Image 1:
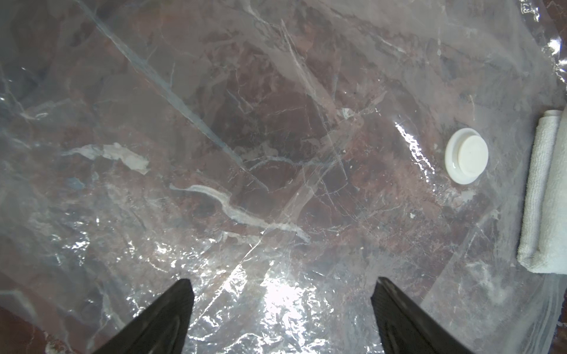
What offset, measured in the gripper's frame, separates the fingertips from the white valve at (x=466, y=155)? Right by 0.185 meters, up by 0.015 meters, forward by 0.123 meters.
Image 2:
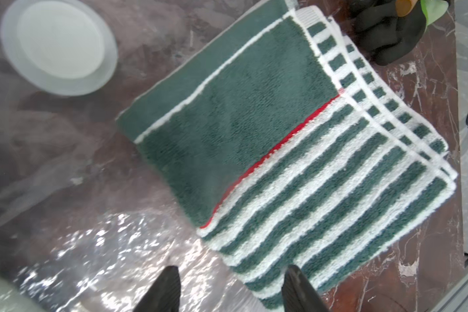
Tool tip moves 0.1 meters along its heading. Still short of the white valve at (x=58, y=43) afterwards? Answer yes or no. No.
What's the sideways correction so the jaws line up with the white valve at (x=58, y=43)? Left by 0.095 meters.
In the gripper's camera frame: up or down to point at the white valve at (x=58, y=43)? Up.
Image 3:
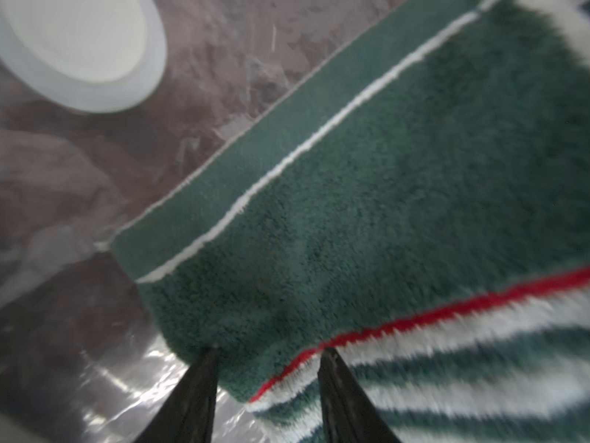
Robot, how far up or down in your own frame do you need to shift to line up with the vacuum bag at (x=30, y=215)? Up by 0.048 meters.
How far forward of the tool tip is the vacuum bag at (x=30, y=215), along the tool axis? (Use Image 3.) 0.021 meters.
